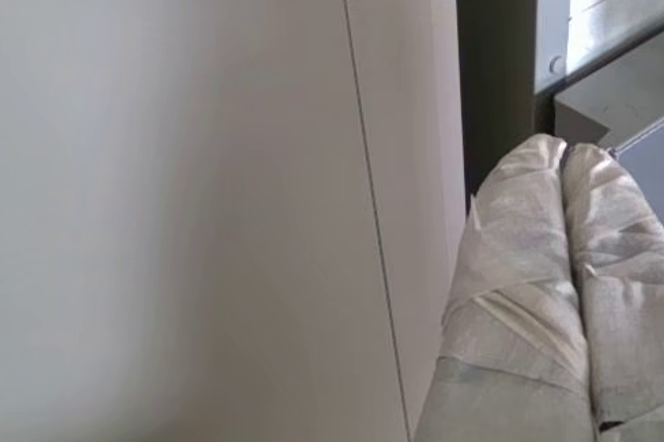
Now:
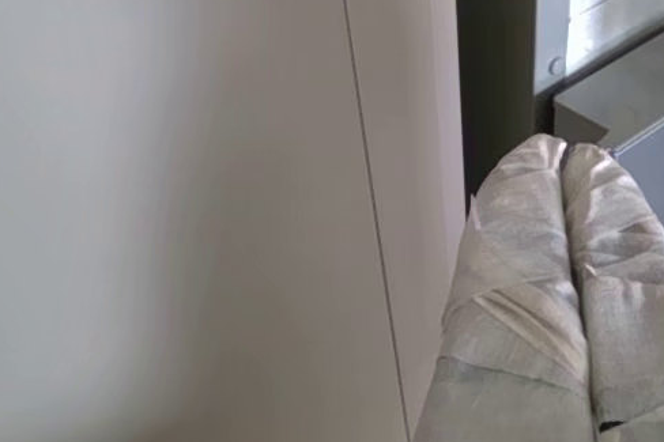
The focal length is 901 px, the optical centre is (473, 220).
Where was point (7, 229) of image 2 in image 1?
[6, 228]
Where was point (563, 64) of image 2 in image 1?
[564, 63]
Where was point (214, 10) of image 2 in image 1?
[213, 8]
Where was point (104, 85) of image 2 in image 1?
[103, 84]
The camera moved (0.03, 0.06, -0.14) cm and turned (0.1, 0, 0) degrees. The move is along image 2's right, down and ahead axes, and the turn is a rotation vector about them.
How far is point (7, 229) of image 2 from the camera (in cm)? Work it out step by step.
Match in image 1: (6, 228)
Lens distortion: small
Corrected for the turn = (6, 228) rotated by (-0.1, 0, 0) degrees = (6, 230)
Shift in x = 6 - 7 = -1 px, too small to triangulate
Estimated depth: about 36.7 cm
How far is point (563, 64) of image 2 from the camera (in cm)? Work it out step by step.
Match in image 1: (564, 63)
Lens distortion: small
Corrected for the turn = (564, 63) rotated by (-0.1, 0, 0) degrees = (564, 65)
Shift in x = 564 - 563 = 1 px, too small to triangulate
Estimated depth: about 54.1 cm
